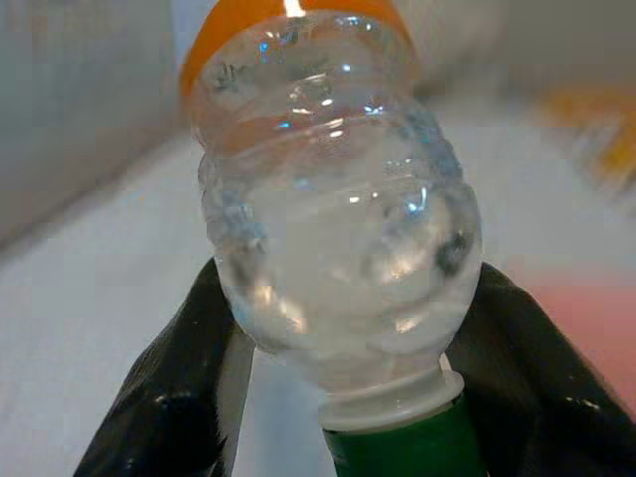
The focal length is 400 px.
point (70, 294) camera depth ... 0.380 m.
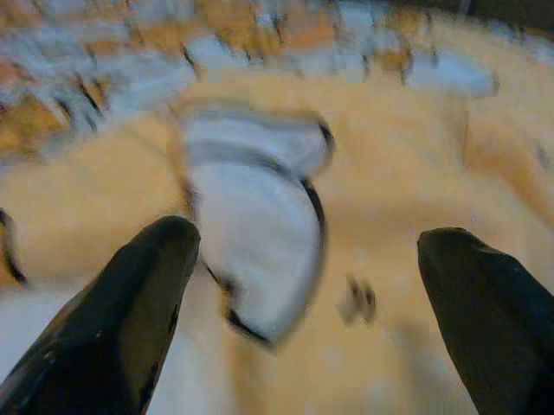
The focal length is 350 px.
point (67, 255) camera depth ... 0.195 m.
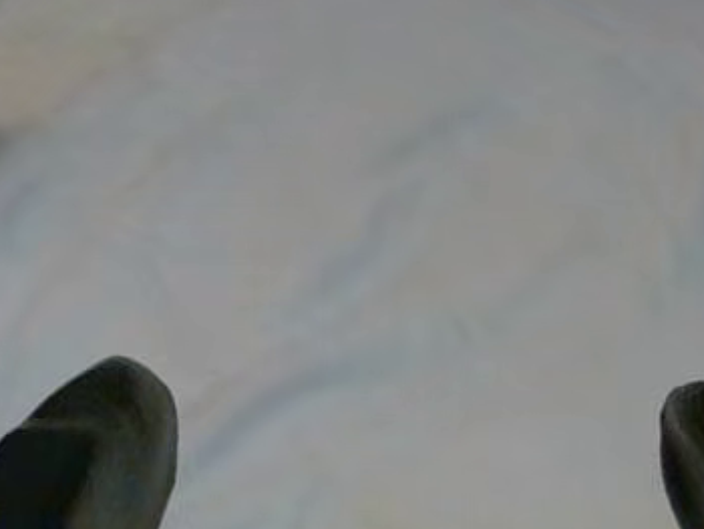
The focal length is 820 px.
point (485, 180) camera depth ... 0.448 m.
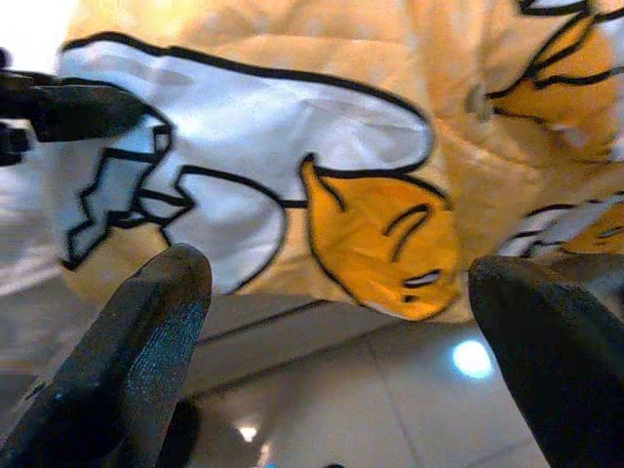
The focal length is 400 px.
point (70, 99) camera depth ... 0.201 m.
